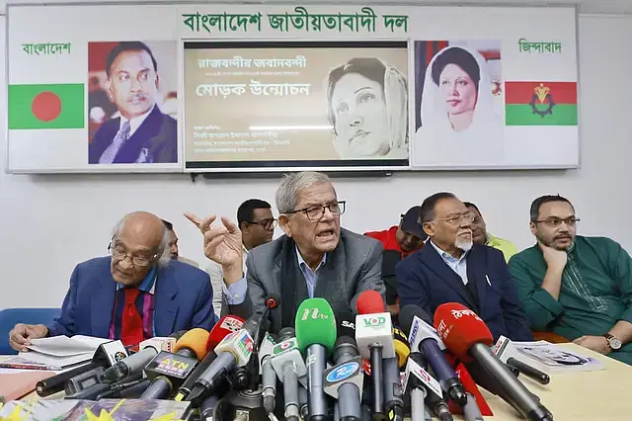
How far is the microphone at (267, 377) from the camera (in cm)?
98.2
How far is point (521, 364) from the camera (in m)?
1.289
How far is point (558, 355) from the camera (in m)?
1.518
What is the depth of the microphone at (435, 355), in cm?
112.2
